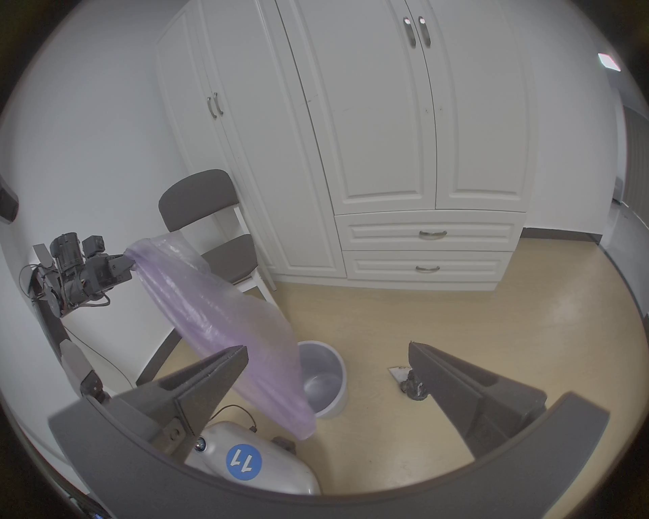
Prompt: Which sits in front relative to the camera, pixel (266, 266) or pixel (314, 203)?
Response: Pixel (314, 203).

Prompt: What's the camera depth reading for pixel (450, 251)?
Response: 644 mm.

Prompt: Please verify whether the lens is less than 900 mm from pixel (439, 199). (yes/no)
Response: Yes.

